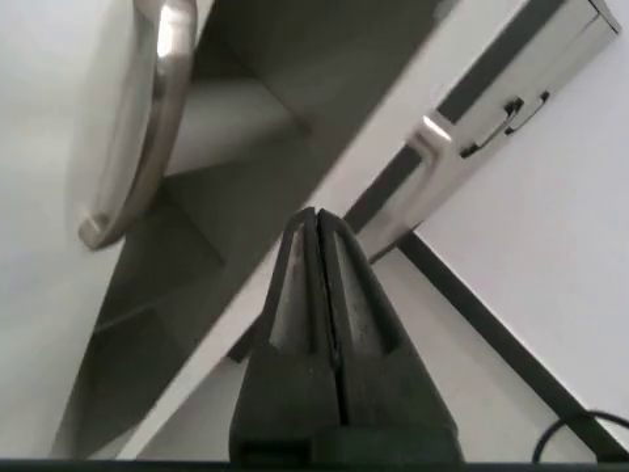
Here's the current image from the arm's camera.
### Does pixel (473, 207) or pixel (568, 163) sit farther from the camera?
Pixel (473, 207)

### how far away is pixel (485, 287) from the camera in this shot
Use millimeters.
1188 mm

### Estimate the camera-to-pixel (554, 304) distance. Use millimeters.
1107 mm

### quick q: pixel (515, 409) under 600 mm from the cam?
No

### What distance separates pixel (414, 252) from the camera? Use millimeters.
1259 mm

